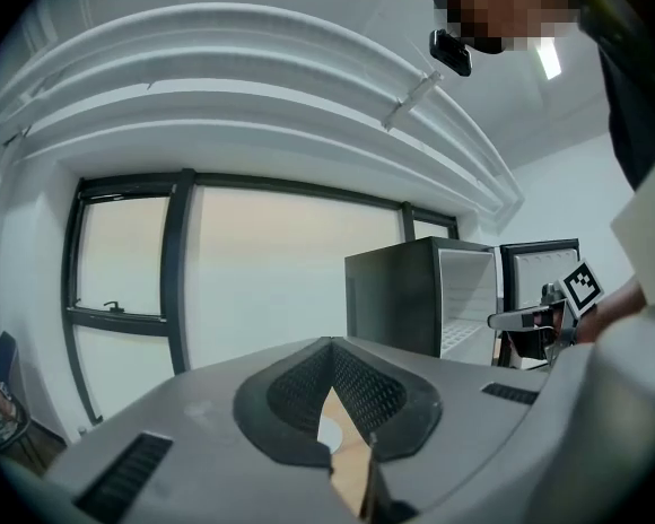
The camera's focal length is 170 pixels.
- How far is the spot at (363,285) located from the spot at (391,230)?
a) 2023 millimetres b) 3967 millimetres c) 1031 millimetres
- c
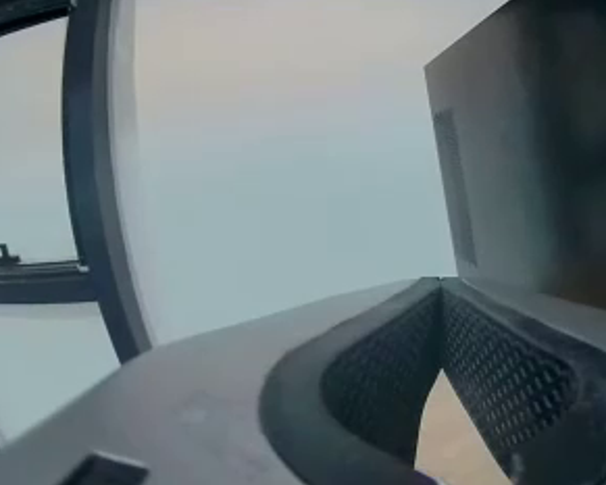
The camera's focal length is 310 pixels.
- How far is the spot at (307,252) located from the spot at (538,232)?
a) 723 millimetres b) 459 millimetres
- a
